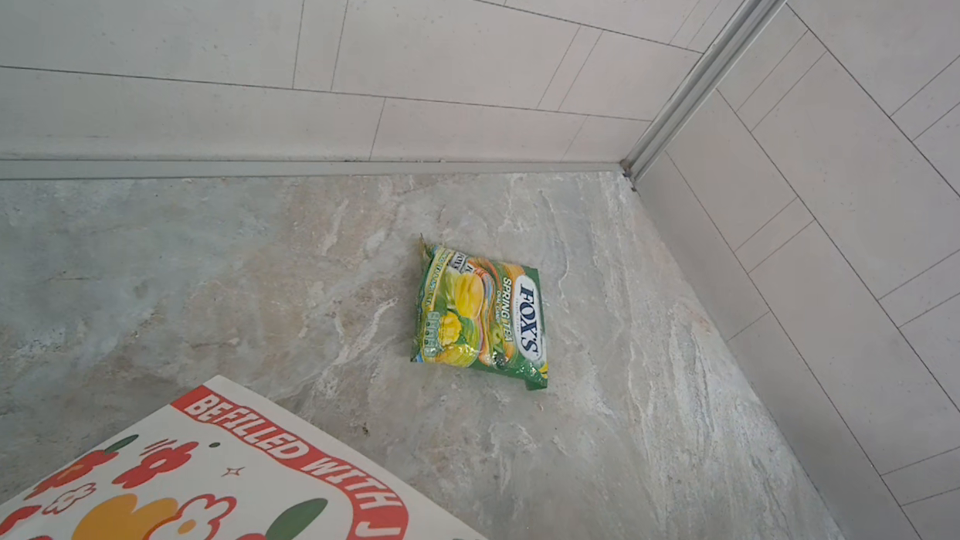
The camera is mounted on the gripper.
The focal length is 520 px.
1. For a two-finger grasp, how wide is the green-yellow packet, in millimeters?
140
2. Tell me the distance from the viewpoint to the green-yellow packet. (Unit: millimeters)
532
